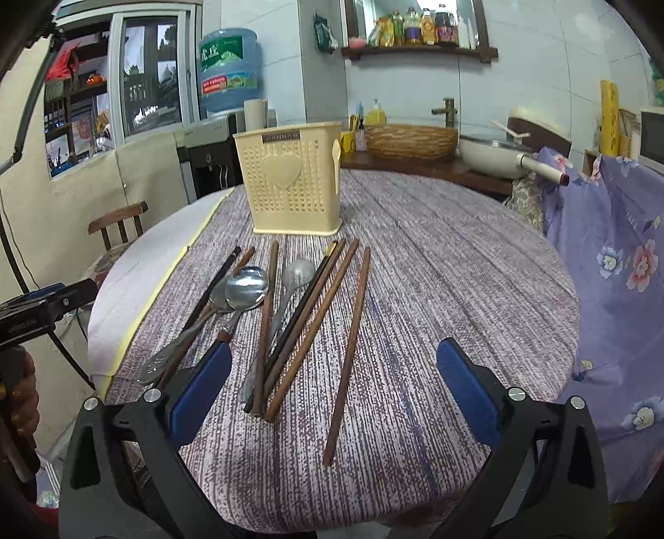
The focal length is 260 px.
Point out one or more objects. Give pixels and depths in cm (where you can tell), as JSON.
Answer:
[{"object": "flowered purple cloth", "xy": [614, 265]}, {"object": "woven basket", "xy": [411, 141], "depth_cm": 76.4}, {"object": "cream perforated utensil holder", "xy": [291, 183], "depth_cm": 32.3}, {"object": "black chopstick", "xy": [212, 286]}, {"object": "wok", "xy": [494, 156], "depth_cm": 61.8}]

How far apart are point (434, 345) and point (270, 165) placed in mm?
286

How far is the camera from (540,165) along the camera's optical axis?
1.635 feet

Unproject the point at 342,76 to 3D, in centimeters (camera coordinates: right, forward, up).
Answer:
(5.3, 105.1, 99.0)

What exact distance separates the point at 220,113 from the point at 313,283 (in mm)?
973

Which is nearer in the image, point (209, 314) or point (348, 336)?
point (348, 336)

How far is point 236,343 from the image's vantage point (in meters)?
0.195

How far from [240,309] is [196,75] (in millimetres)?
1277

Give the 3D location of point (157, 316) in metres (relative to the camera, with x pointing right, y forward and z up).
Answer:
(-0.187, 0.224, -0.052)

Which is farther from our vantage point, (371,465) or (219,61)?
(219,61)

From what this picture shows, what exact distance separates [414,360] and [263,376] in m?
0.108

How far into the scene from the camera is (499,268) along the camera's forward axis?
0.263 metres

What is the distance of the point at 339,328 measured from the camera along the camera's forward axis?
8.11 inches

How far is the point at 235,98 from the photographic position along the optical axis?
81.0 cm

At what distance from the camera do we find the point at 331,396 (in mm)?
153

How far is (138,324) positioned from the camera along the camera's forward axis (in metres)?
0.211

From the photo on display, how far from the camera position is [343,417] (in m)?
0.139

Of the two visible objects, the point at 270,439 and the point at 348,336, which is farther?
the point at 348,336
